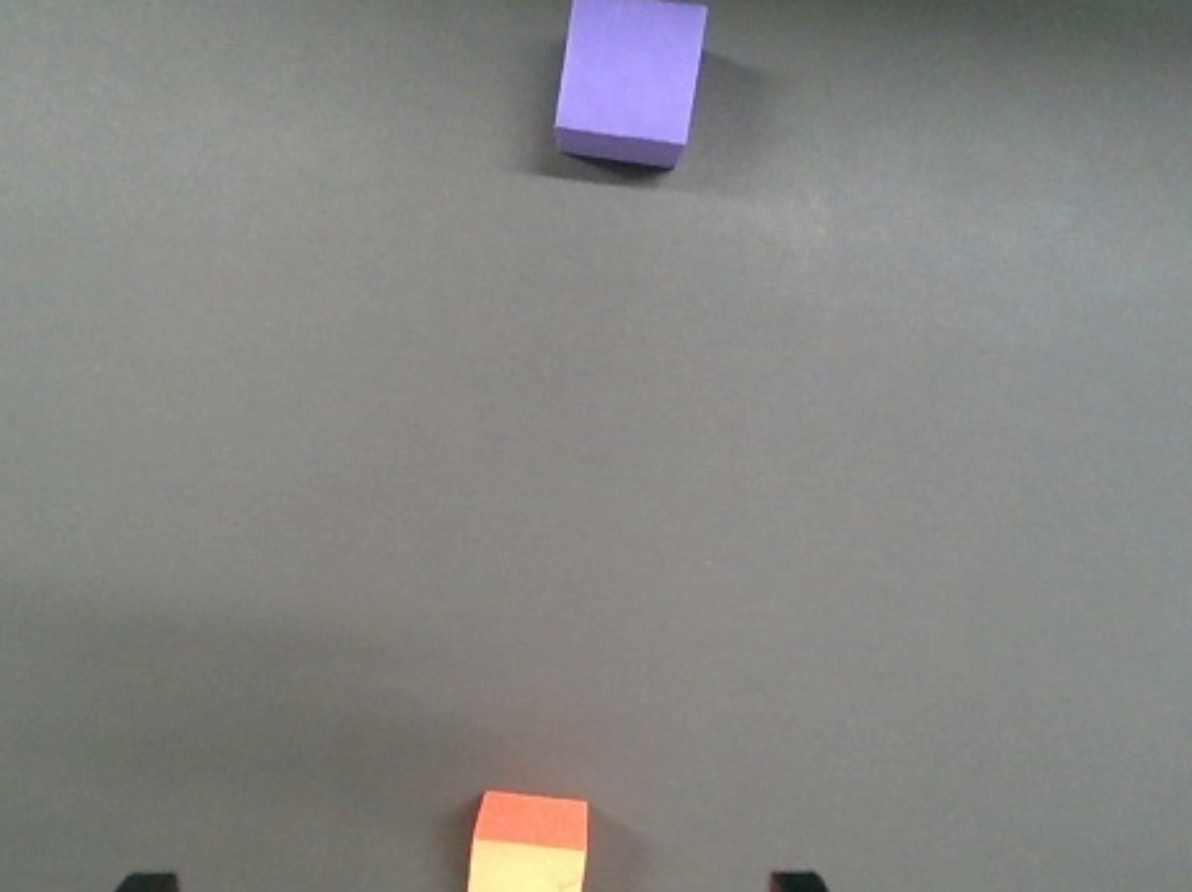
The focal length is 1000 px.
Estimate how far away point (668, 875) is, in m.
0.581
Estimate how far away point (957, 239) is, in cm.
50.7
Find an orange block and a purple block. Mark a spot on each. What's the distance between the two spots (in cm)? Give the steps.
Orange block: pixel (528, 854), depth ≈ 52.0 cm
Purple block: pixel (632, 47), depth ≈ 44.7 cm
Offset in the image plane ≈ 38.6 cm
Depth offset = 52.0 - 44.7 = 7.3 cm
Distance = sqrt(offset in the image plane^2 + depth offset^2) = sqrt(38.6^2 + 7.3^2) = 39.3 cm
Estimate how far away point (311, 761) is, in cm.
58.4
